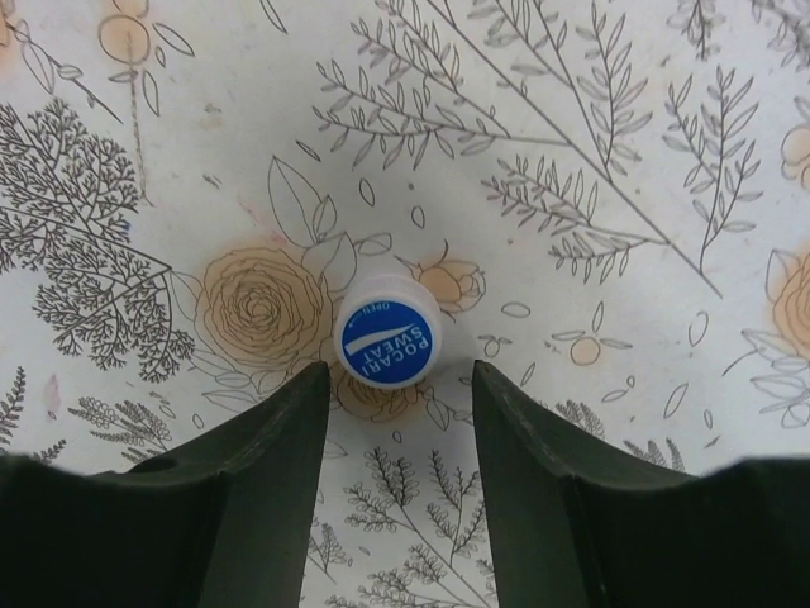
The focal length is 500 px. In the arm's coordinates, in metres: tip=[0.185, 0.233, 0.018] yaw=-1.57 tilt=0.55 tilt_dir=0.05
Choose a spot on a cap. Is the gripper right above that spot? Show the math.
Cap: pixel (389, 317)
Spot straight below the gripper: (400, 373)
Error right in the image ≈ -0.003 m
Error up in the image ≈ 0.022 m
Image right, in the arm's axes = (cos(yaw), sin(yaw)) = (cos(-1.57), sin(-1.57)) = (0.001, -1.000)
Image up, in the arm's axes = (-sin(yaw), cos(yaw)) = (1.000, 0.001)
Move = error right × image right + error up × image up = -0.003 × (0.001, -1.000) + 0.022 × (1.000, 0.001) = (0.022, 0.003) m
Goal = tip + move = (0.185, 0.233) + (0.022, 0.003) = (0.207, 0.236) m
Distance to move = √(0.022² + 0.003²) = 0.022 m
Lined up (within 0.02 m)? 0.022 ≥ 0.02, so no
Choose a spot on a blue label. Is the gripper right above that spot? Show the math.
Blue label: pixel (386, 342)
Spot straight below the gripper: (400, 373)
Error right in the image ≈ -0.003 m
Error up in the image ≈ 0.015 m
Image right, in the arm's axes = (cos(yaw), sin(yaw)) = (cos(-1.57), sin(-1.57)) = (0.001, -1.000)
Image up, in the arm's axes = (-sin(yaw), cos(yaw)) = (1.000, 0.001)
Move = error right × image right + error up × image up = -0.003 × (0.001, -1.000) + 0.015 × (1.000, 0.001) = (0.015, 0.003) m
Goal = tip + move = (0.185, 0.233) + (0.015, 0.003) = (0.200, 0.236) m
Distance to move = √(0.015² + 0.003²) = 0.015 m
Lined up (within 0.02 m)? 0.015 < 0.02, so yes
